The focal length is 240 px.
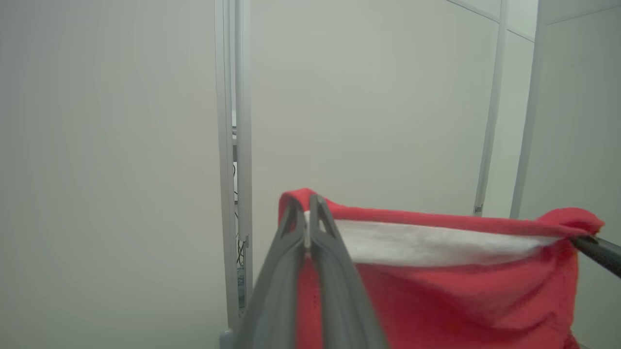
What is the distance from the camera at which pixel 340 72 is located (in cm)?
67.7

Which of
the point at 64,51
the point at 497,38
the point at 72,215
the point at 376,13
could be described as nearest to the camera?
the point at 64,51

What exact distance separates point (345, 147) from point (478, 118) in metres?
0.68

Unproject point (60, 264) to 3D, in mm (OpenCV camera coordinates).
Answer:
(-519, 166, 458)

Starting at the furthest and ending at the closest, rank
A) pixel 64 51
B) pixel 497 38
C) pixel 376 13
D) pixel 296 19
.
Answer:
pixel 497 38 > pixel 376 13 > pixel 296 19 > pixel 64 51

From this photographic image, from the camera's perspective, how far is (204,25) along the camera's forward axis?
0.50 meters

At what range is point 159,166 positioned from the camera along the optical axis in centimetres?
51.9

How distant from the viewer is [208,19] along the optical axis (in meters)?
0.51

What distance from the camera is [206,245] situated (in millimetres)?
593

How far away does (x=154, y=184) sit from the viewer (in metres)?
0.52

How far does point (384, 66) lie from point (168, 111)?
62.5 centimetres

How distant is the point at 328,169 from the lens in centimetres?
72.3

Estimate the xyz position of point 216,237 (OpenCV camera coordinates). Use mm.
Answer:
(-244, 137, 602)

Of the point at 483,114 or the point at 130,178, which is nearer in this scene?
the point at 130,178

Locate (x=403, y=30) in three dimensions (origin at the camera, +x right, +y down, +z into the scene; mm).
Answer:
(292, -491, 741)

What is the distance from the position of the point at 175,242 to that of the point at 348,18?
0.74 metres

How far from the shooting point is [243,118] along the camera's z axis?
58.8 cm

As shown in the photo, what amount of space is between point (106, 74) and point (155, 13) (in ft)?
0.51

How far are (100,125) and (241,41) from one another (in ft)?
1.15

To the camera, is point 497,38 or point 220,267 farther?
point 497,38

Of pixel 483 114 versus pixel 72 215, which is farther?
pixel 483 114

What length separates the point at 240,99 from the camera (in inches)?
22.68

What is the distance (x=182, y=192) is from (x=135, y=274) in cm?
21.4
